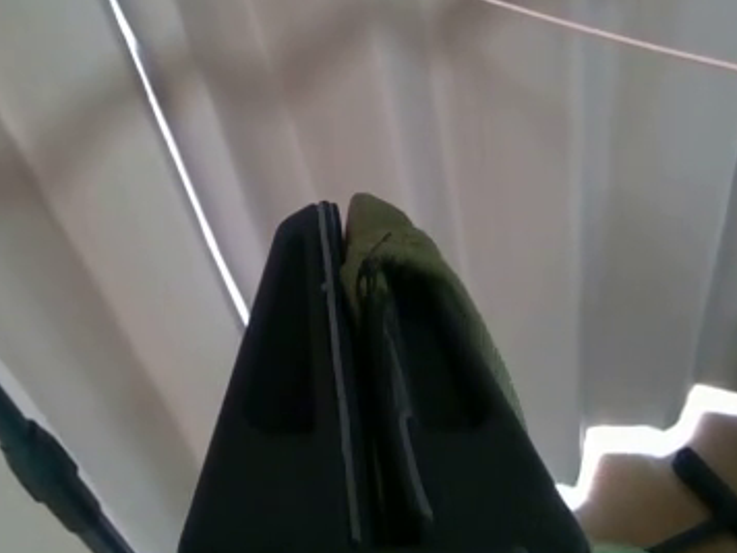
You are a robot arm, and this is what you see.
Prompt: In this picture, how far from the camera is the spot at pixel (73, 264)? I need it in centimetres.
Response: 61.1 cm

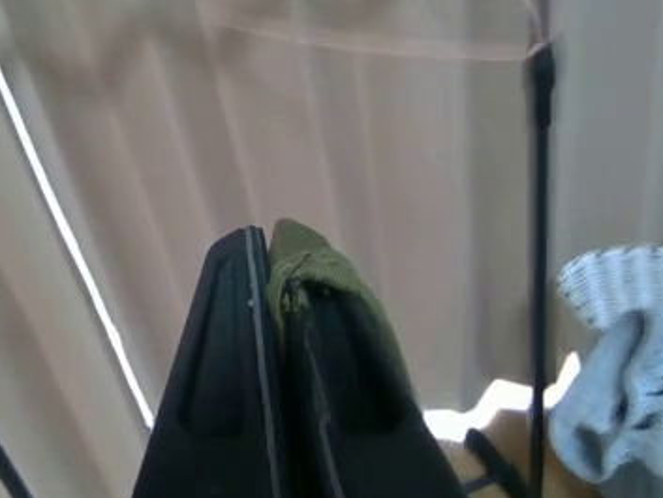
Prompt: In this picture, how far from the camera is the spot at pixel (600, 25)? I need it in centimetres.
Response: 99.8 cm

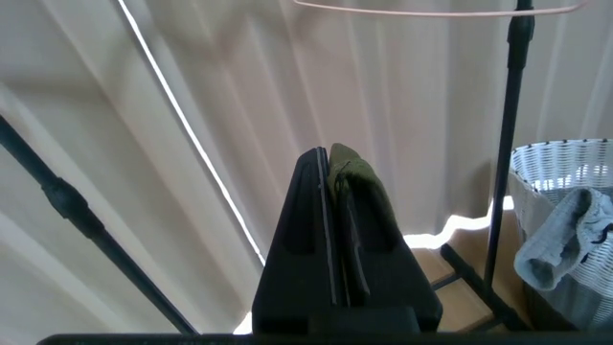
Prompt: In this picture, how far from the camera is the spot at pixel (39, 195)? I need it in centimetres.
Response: 62.0 cm

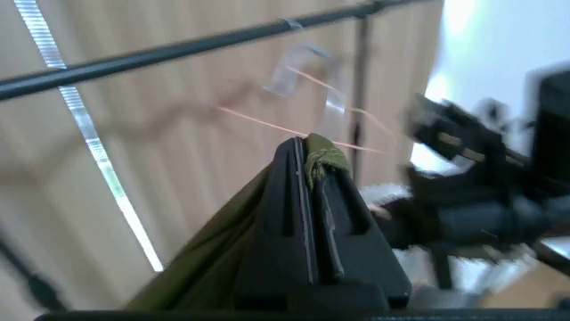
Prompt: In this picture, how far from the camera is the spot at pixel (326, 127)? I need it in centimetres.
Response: 103.5 cm

